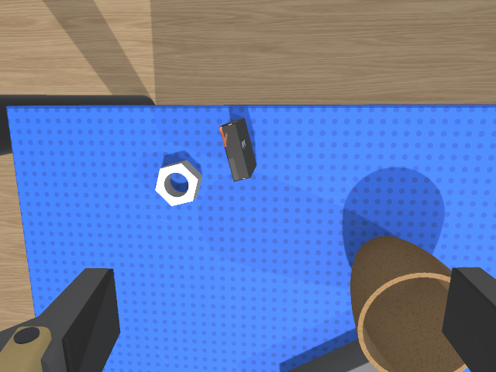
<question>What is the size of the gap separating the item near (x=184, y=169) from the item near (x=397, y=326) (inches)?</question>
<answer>5.4</answer>
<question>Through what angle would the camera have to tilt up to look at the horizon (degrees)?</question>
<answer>76</answer>
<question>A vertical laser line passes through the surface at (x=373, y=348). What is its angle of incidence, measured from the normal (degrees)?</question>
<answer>89</answer>
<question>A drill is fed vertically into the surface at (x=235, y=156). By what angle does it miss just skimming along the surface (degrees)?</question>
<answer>90</answer>
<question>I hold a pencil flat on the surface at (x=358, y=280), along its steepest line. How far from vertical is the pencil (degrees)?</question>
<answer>4</answer>
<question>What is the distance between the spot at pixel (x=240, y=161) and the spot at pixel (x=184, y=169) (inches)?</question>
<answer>2.5</answer>
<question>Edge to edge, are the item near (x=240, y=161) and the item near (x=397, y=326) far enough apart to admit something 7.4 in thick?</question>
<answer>no</answer>
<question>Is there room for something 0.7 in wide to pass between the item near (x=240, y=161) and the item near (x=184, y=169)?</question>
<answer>yes</answer>
